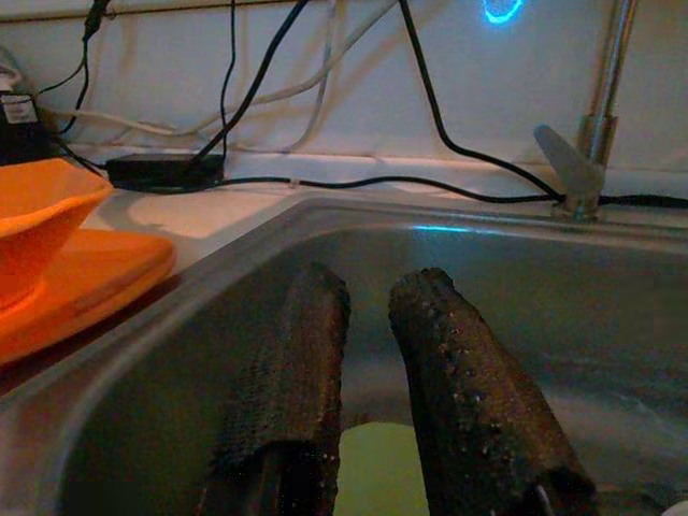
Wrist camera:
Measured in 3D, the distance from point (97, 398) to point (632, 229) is 40 cm.
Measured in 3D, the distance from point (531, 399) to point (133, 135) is 63 cm.
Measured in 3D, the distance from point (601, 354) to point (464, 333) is 39 cm.
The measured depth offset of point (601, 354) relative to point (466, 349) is 32 cm.
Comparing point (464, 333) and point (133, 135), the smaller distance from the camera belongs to point (464, 333).
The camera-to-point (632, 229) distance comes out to 36 cm.
